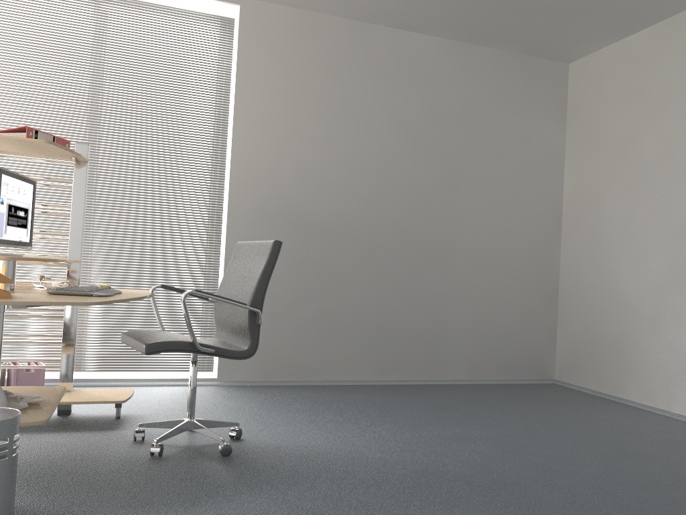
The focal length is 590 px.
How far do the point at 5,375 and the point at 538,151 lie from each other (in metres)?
4.68

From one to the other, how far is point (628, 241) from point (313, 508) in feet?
12.0

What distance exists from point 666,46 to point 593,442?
308cm

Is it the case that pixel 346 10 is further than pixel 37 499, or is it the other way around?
pixel 346 10

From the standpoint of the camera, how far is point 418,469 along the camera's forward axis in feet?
9.13

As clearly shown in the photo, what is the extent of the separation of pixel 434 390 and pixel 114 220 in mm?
2791

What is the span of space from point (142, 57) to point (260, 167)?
1.18m

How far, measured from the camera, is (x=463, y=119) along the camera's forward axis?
523 centimetres

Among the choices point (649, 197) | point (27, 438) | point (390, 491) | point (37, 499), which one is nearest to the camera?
point (37, 499)

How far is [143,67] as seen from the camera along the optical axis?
443 cm

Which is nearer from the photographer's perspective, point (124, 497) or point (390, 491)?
point (124, 497)

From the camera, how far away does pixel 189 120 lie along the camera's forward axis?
453 cm

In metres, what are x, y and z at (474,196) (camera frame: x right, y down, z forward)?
(1.17, -0.54, 5.26)

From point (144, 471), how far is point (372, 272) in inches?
108

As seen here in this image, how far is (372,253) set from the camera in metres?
4.94

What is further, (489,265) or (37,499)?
(489,265)

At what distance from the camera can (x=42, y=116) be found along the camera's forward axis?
13.8 ft

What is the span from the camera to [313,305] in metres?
4.77

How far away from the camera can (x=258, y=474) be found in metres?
2.60

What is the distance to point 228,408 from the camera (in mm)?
3797

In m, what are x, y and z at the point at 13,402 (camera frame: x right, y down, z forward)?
(-1.31, 0.58, 2.37)

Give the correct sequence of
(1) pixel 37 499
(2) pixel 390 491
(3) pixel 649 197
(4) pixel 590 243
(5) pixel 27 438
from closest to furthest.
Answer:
(1) pixel 37 499 → (2) pixel 390 491 → (5) pixel 27 438 → (3) pixel 649 197 → (4) pixel 590 243

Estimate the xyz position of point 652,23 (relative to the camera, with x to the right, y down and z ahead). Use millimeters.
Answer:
(2422, -1835, 4655)
